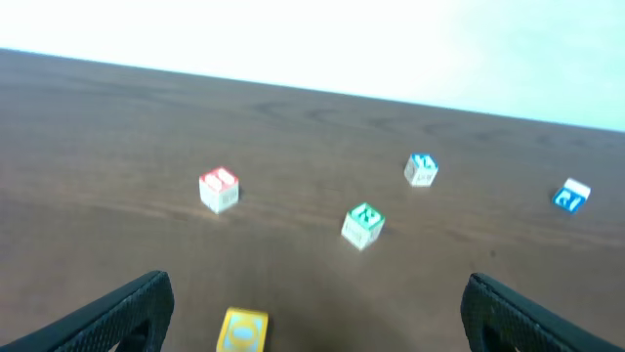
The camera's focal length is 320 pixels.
**Looking at the picture, what's the actual width of the red-marked cube at (218, 181) in centimetres?**
I'd estimate 4.2 centimetres.

**Which is nearer in depth, the red-marked cube at (218, 181) or the yellow block at (244, 328)?**
The yellow block is in front.

